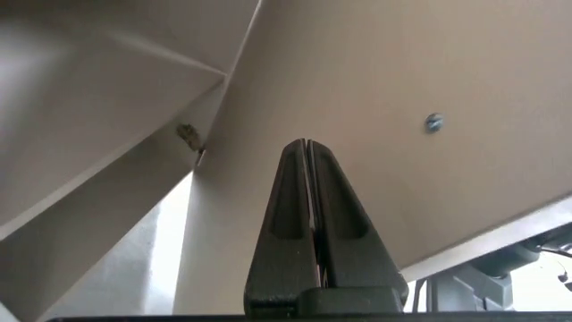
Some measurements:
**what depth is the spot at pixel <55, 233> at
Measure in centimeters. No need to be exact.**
46 centimeters, roughly.

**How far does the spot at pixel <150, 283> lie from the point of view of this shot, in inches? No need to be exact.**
I'd say 25 inches.

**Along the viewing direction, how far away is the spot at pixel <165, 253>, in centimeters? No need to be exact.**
The camera is 68 centimeters from the spot at pixel <165, 253>.

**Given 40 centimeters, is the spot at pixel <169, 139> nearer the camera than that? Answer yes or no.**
no

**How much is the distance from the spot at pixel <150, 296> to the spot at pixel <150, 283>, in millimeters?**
I get 26 millimeters.

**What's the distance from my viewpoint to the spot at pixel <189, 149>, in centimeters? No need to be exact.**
Around 59 centimeters.

